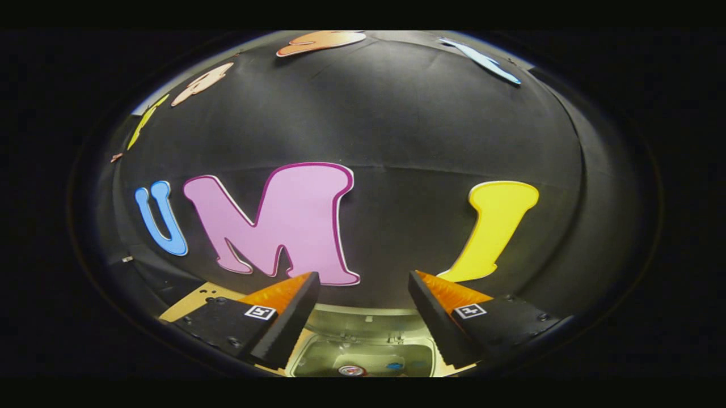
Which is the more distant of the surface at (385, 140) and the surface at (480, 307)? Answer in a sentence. When the surface at (385, 140) and the surface at (480, 307) are compared by camera distance, the farther is the surface at (385, 140).
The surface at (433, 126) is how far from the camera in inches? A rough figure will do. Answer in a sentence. The camera sees the surface at (433, 126) at a depth of 7 inches.
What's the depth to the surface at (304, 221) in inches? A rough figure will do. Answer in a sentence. The surface at (304, 221) appears at a camera distance of 9 inches.
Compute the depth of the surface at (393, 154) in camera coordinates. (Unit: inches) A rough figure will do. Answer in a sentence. Looking through the camera, the surface at (393, 154) is about 8 inches away.
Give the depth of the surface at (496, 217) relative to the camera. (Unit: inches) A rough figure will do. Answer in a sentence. The distance from the camera to the surface at (496, 217) is 9 inches.
